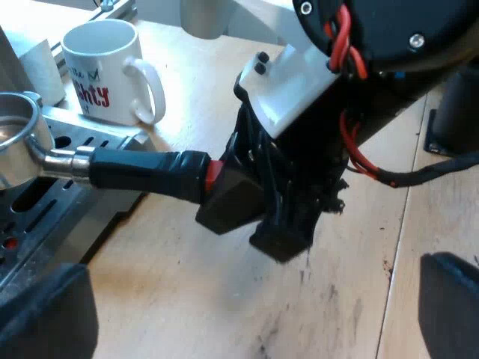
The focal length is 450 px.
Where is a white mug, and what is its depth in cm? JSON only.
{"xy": [110, 75], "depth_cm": 48.0}
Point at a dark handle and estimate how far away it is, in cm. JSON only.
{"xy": [170, 173], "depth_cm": 26.8}
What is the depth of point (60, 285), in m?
0.100
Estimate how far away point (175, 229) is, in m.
0.425
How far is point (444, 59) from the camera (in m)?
0.146
